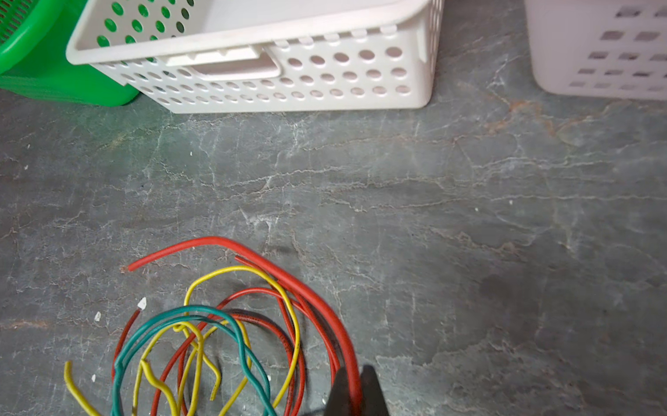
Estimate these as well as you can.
pixel (546, 196) vs pixel (119, 48) nearer = Pixel (546, 196)
nearer the camera, pixel (107, 104) or pixel (237, 316) = Pixel (237, 316)
camera range to pixel (511, 143) = 6.7 inches
pixel (411, 146) depth estimate = 7.6 inches
Euclidean distance pixel (546, 196) to pixel (107, 104) = 15.4 inches
pixel (511, 143) / pixel (411, 146) distance = 2.3 inches
